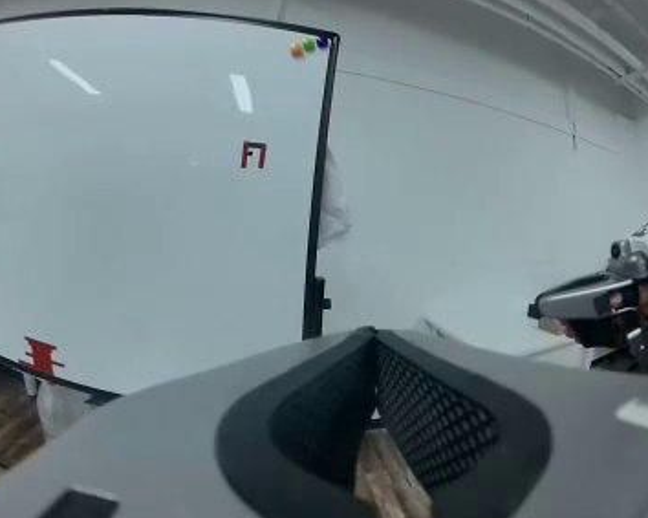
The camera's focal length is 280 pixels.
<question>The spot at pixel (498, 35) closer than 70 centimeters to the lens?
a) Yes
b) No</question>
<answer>b)</answer>
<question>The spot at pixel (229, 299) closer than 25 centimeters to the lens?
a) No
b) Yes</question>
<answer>a)</answer>
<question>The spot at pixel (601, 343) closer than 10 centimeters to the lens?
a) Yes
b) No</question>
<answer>b)</answer>
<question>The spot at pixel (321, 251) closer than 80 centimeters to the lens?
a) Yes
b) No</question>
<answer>b)</answer>
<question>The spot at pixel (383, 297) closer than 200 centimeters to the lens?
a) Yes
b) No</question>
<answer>a)</answer>
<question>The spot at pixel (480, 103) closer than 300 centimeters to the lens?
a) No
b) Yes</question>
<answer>b)</answer>
